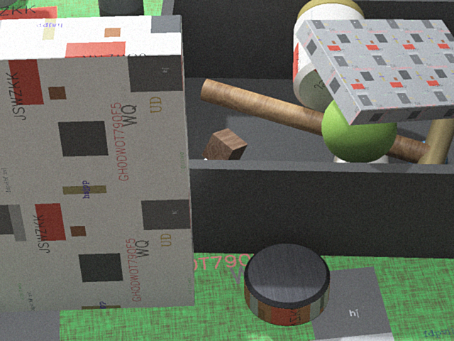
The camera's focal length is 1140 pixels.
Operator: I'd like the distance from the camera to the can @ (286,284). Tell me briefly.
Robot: 1111 mm or so.
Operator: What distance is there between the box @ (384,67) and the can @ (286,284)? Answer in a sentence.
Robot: That's roughly 240 mm.
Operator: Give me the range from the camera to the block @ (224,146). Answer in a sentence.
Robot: Its depth is about 1175 mm.
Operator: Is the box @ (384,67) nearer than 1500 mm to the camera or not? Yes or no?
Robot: yes
